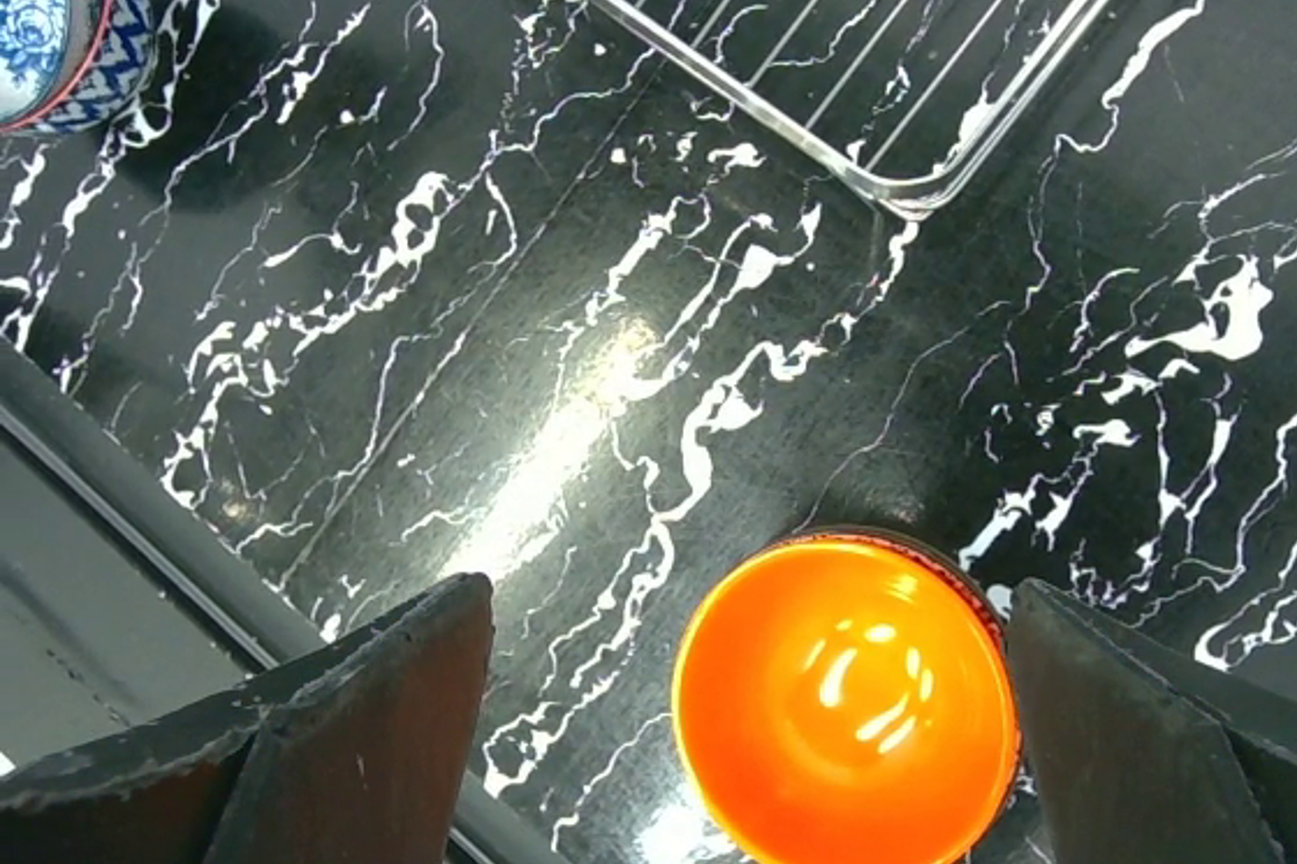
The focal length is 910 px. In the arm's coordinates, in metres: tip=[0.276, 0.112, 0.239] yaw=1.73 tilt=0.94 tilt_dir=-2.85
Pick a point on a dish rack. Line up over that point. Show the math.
Dish rack: at (888, 40)
Spot straight below the gripper: (829, 564)
Gap right in the image ≈ 0.020 m
Gap up in the image ≈ 0.214 m
Image right, in the arm's axes = (cos(yaw), sin(yaw)) = (cos(1.73), sin(1.73)) = (-0.159, 0.987)
Image up, in the arm's axes = (-sin(yaw), cos(yaw)) = (-0.987, -0.159)
Move = gap right × image right + gap up × image up = 0.020 × (-0.159, 0.987) + 0.214 × (-0.987, -0.159) = (-0.214, -0.014) m
New position = tip + move = (0.276, 0.112) + (-0.214, -0.014) = (0.062, 0.098) m
Distance to move = √((-0.214)² + (-0.014)²) = 0.214 m
Lined up to begin with (within 0.02 m)? 0.214 ≥ 0.02, so no
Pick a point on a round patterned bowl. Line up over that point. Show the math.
Round patterned bowl: at (75, 1)
Spot straight below the gripper: (829, 564)
Gap right in the image ≈ -0.314 m
Gap up in the image ≈ 0.235 m
Image right, in the arm's axes = (cos(yaw), sin(yaw)) = (cos(1.73), sin(1.73)) = (-0.159, 0.987)
Image up, in the arm's axes = (-sin(yaw), cos(yaw)) = (-0.987, -0.159)
Move = gap right × image right + gap up × image up = -0.314 × (-0.159, 0.987) + 0.235 × (-0.987, -0.159) = (-0.182, -0.347) m
New position = tip + move = (0.276, 0.112) + (-0.182, -0.347) = (0.094, -0.235) m
Distance to move = √((-0.182)² + (-0.347)²) = 0.392 m
Lined up to begin with (within 0.02 m)? 0.392 ≥ 0.02, so no
